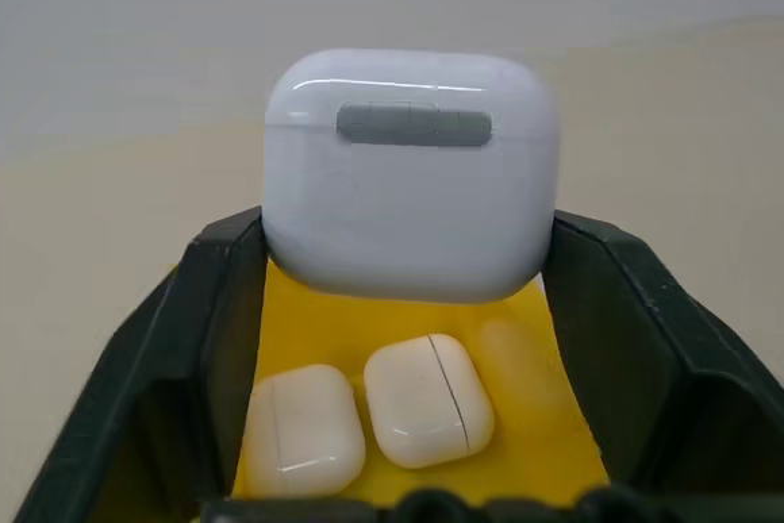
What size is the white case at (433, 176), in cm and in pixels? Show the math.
Physical size ≈ 4.7 cm
Edges: (265, 166), (556, 184)
Size in pixels = √((556 − 265)² + (184 − 166)²) = 292 px
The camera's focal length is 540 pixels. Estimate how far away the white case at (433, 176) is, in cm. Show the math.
Distance = focal length × physical size ÷ size in pixels = 540 × 4.7 ÷ 292 = 8.7 cm
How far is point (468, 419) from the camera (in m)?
0.188
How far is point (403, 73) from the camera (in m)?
0.084
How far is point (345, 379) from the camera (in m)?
0.213
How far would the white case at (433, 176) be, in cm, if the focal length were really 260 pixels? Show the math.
Distance = focal length × physical size ÷ size in pixels = 260 × 4.7 ÷ 292 = 4.2 cm
